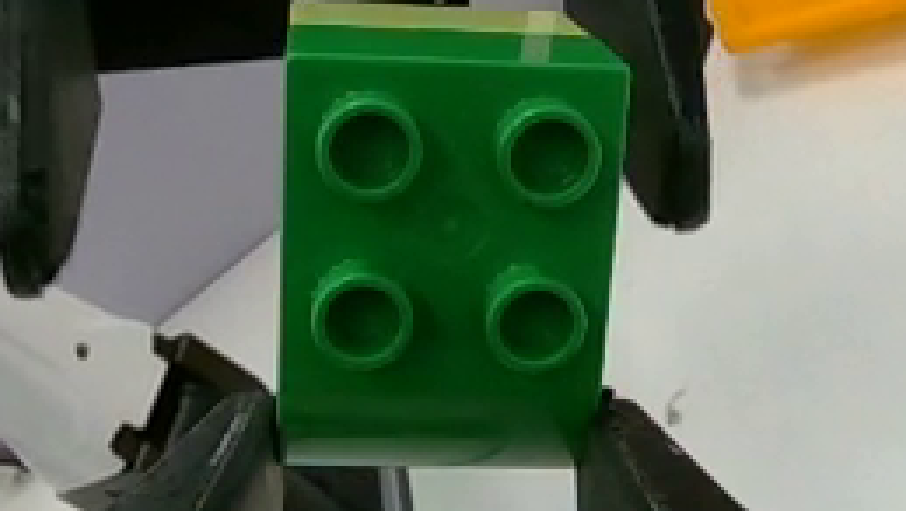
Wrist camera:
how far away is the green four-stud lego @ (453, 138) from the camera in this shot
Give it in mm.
approximately 127 mm
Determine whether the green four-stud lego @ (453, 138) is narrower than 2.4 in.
yes
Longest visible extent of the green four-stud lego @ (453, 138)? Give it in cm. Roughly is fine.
approximately 4 cm
